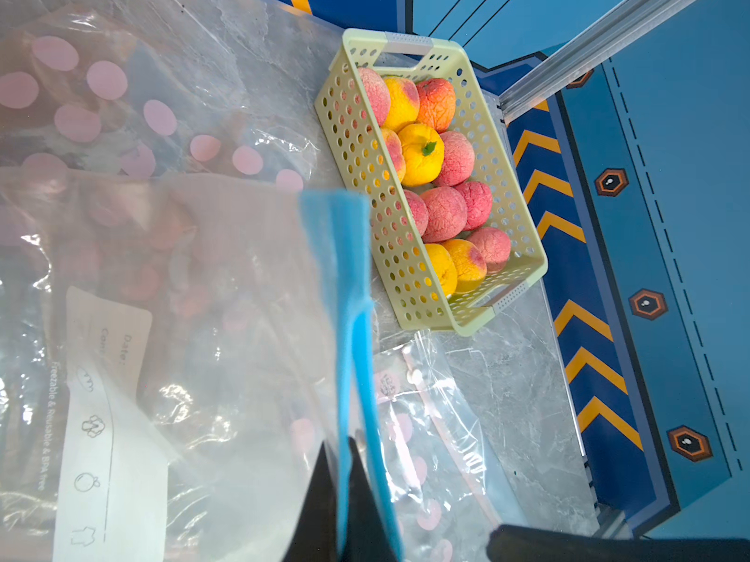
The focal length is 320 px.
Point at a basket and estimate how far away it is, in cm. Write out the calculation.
Pixel: (336, 108)
Edges: (372, 31), (486, 323)
Size in pixels = √((486 − 372)² + (323 − 31)²) = 313 px
Real size ≈ 29.7 cm
Depth = focal length × real size ÷ size in pixels = 320 × 29.7 ÷ 313 = 30.4 cm
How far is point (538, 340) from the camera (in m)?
0.511
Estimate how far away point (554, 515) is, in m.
0.443
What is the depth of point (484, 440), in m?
0.400
